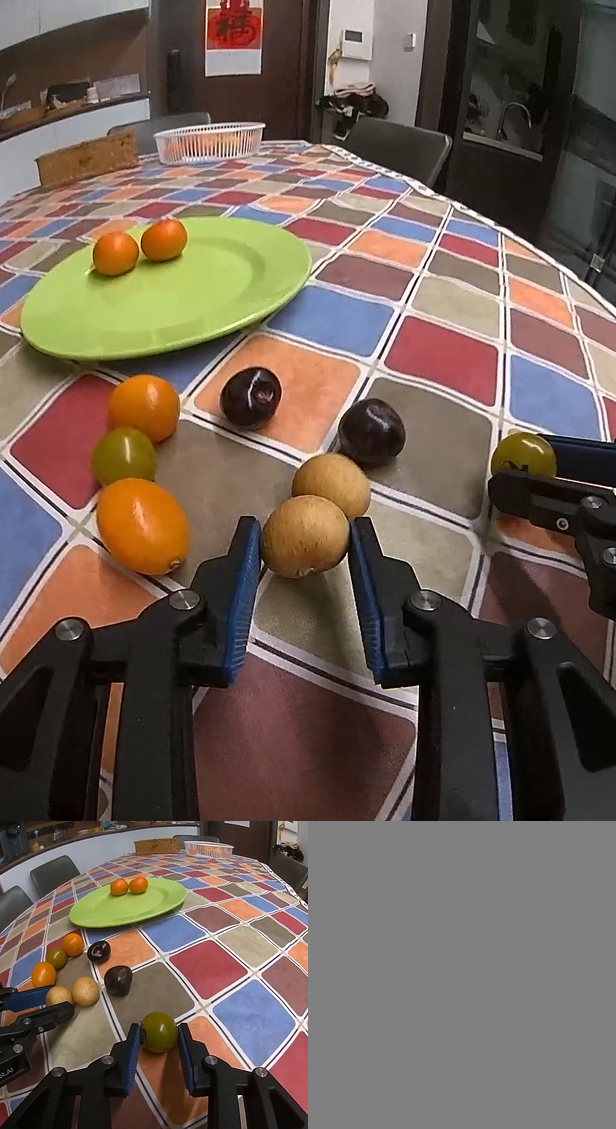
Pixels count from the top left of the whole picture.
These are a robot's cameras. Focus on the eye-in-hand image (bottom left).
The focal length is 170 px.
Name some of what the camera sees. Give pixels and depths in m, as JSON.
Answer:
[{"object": "white basket", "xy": [208, 849], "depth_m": 0.623}, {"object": "wicker box", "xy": [156, 845], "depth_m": 0.763}, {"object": "green tomato", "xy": [159, 1031], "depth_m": 0.107}]

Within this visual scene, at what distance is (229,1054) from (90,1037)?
11.8 cm

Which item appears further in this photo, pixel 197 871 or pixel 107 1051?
pixel 197 871

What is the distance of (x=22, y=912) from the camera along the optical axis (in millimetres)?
676

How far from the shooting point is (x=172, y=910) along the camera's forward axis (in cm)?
26.8

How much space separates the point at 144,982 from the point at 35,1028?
0.365ft

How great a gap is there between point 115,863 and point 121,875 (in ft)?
1.08

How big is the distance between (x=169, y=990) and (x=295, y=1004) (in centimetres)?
13.8

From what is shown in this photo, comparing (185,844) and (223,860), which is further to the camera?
(185,844)

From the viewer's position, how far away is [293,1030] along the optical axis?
0.374 feet

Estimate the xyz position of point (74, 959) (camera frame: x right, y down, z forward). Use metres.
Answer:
(-0.107, -0.021, 0.211)

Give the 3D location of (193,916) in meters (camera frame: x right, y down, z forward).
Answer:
(0.062, -0.092, 0.250)

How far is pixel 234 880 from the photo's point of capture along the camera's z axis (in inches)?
15.40

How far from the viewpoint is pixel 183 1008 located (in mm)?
147

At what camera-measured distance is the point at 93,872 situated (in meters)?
0.62

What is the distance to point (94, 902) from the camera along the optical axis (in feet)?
1.03

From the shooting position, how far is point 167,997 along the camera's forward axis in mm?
157

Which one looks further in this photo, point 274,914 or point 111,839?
point 111,839
